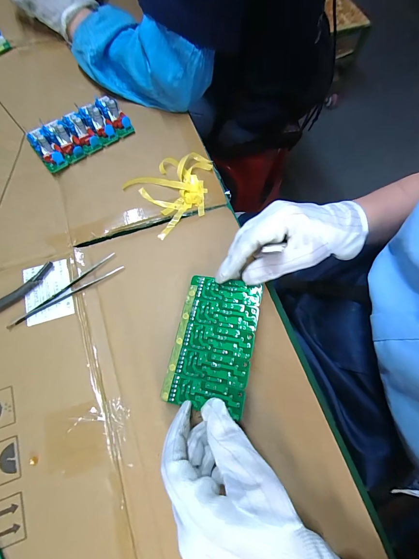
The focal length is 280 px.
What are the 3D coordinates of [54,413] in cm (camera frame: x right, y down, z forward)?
(-15.1, 13.1, 26.8)

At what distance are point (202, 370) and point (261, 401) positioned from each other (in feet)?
0.233

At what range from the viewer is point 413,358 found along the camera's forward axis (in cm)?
25.1

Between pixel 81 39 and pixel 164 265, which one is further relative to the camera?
pixel 81 39

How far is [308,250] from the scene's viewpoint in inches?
10.49

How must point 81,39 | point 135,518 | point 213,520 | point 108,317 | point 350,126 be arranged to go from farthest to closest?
point 350,126, point 81,39, point 108,317, point 135,518, point 213,520

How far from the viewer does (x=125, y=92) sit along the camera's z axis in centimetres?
41.2

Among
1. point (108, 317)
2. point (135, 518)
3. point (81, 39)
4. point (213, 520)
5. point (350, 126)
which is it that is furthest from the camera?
point (350, 126)

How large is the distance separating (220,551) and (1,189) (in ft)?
1.431

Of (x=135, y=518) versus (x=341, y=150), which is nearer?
(x=135, y=518)

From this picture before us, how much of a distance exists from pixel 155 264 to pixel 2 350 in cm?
18.3

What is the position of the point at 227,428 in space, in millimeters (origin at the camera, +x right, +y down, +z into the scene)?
(13, 111, 205)

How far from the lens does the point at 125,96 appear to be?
0.409 metres

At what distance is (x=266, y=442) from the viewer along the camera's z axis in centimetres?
26.2

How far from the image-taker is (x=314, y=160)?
1463 millimetres

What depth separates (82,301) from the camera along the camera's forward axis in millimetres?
310

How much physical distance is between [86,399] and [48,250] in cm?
18.0

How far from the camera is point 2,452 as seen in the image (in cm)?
25.6

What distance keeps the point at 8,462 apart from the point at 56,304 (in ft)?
0.498

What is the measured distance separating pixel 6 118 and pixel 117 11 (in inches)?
8.63

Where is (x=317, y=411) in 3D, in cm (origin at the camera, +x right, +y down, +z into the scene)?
(10.6, 13.0, 27.2)

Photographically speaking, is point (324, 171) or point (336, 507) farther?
point (324, 171)

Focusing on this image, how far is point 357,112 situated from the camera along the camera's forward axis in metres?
1.437
